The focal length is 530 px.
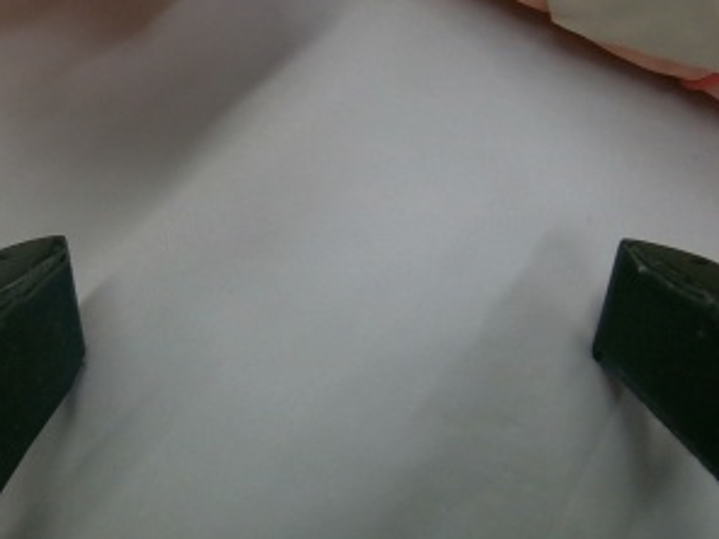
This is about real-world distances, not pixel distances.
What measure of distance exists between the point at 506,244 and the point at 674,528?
5.8 centimetres

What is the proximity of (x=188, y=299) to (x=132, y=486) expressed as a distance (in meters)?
0.035

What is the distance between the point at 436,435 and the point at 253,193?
2.45 inches

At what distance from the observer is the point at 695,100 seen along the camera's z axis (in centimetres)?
14.3

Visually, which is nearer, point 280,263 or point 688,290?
point 688,290

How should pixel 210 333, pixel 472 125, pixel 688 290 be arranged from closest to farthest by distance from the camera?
pixel 688 290, pixel 210 333, pixel 472 125

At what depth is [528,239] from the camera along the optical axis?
11.8 centimetres

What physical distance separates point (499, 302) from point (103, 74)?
0.350 feet

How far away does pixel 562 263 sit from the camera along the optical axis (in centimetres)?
11.7

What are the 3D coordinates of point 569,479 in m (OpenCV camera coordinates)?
(0.037, 0.038, 0.098)

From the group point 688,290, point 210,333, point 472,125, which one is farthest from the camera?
point 472,125

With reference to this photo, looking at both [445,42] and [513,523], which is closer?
[513,523]

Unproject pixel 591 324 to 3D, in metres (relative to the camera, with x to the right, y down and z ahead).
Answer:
(0.046, 0.011, 0.111)

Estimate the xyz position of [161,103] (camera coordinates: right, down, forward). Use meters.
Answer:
(-0.047, -0.040, 0.121)

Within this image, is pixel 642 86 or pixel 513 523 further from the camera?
pixel 642 86

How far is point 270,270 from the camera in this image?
0.352ft

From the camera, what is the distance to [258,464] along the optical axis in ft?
0.301

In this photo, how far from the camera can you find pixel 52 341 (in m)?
0.073

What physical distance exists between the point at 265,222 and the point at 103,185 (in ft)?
0.121

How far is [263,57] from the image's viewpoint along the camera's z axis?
13.1cm

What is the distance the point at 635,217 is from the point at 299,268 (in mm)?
69

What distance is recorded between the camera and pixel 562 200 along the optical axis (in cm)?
12.4

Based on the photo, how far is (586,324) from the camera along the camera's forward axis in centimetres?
11.1
